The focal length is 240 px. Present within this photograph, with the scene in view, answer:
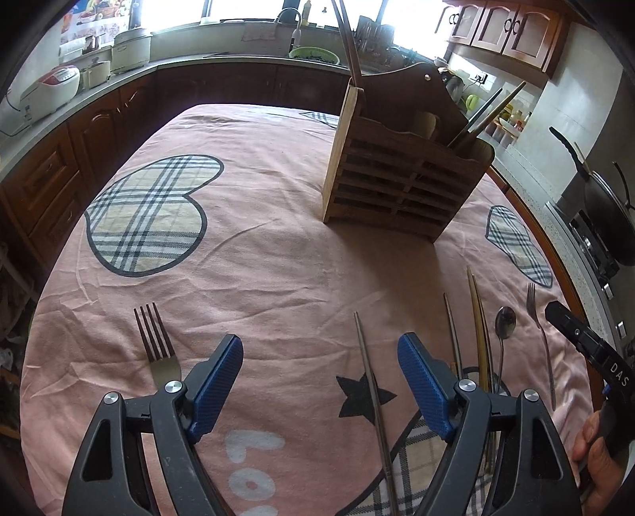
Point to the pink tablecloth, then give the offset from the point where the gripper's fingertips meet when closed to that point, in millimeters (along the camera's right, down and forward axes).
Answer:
[278,238], offset (-38, -65, 93)

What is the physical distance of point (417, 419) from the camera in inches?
5.97

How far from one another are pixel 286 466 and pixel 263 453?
0.055ft

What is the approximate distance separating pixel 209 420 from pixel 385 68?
189.6cm

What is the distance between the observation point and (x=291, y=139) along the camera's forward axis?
35.5 centimetres

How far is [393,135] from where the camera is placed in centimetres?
17.5

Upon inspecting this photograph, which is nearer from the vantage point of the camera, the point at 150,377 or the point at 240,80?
the point at 150,377

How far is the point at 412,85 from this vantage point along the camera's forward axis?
18.1cm

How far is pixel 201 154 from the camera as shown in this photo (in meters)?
0.29

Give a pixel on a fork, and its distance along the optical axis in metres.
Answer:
(157, 345), 0.141 metres

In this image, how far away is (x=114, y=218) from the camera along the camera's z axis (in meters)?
0.19

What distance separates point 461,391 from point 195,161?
0.36m

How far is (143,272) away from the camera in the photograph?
6.66 inches

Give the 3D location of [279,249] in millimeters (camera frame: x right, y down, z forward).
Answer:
(-36, -20, 217)

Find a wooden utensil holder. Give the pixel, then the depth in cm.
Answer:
(401,175), 20.7 cm

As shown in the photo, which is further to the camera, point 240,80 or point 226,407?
point 240,80

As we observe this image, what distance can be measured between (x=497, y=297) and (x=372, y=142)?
236 millimetres

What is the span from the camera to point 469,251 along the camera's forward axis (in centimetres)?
28.5

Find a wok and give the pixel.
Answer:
[607,222]

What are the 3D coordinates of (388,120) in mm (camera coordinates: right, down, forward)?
(69, -153, 209)

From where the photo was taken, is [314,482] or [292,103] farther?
[292,103]
